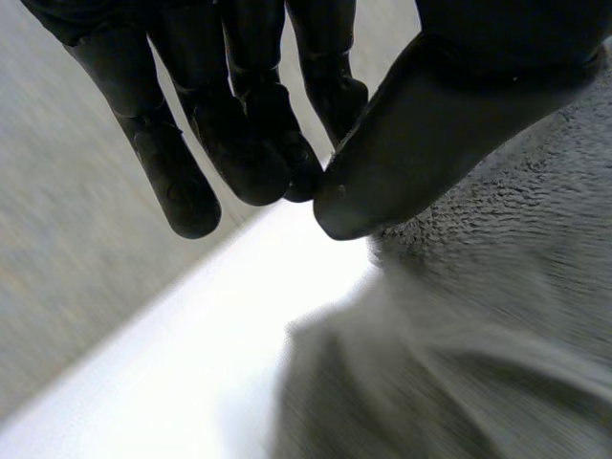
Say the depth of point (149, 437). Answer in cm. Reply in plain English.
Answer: Its depth is about 33.1 centimeters.
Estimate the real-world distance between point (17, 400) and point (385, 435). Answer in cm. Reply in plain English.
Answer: Roughly 55.3 centimeters.
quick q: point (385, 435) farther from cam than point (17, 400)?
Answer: nope
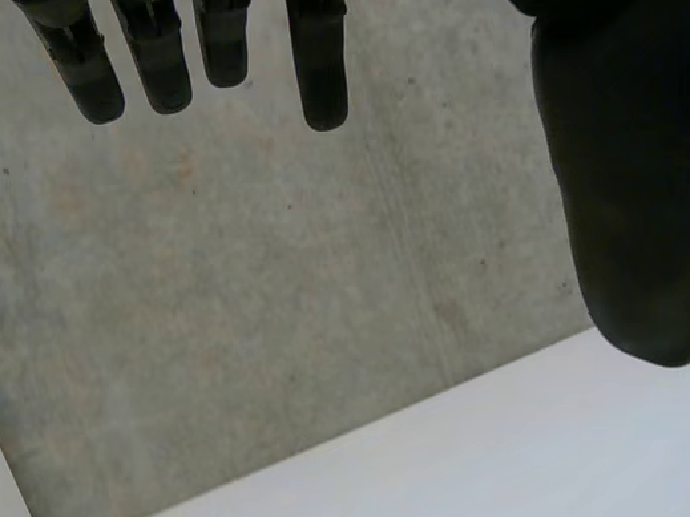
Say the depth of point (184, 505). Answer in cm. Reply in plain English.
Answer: Its depth is about 66.6 centimeters.
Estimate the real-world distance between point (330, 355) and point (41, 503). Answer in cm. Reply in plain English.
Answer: Roughly 40.6 centimeters.
